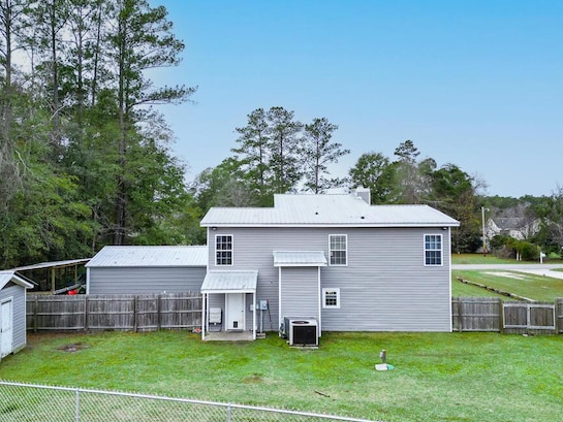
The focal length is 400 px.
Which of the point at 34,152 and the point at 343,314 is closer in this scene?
the point at 343,314

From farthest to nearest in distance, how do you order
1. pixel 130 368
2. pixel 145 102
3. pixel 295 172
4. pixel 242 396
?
pixel 295 172 > pixel 145 102 > pixel 130 368 > pixel 242 396

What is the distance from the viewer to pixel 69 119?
2484 centimetres

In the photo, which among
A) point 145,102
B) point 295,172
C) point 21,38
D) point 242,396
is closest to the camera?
point 242,396

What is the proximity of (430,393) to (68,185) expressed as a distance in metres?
19.1

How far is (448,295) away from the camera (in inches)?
606

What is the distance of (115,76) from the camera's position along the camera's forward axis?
27102mm

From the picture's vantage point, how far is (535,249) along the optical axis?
43738 millimetres

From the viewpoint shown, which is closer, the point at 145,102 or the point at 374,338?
the point at 374,338

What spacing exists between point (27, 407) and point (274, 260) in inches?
351

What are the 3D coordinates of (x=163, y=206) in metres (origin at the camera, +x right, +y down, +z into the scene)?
(-8.34, -0.29, 27.81)

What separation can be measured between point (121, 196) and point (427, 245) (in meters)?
20.5

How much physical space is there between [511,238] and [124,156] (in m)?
43.5

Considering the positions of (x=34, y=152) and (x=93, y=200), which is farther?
(x=93, y=200)

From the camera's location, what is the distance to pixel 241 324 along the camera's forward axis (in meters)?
14.9

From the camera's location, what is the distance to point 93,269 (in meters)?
17.7

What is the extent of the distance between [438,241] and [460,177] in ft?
143

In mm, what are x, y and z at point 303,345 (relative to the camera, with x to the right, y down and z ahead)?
(712, 4459, 13171)

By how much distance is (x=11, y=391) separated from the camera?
8755 mm

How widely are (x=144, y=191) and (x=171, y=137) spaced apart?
442cm

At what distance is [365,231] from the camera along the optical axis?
15.6 metres

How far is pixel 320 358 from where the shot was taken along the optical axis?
11.8m

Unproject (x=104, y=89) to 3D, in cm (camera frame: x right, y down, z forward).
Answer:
(-1206, -831, 2675)
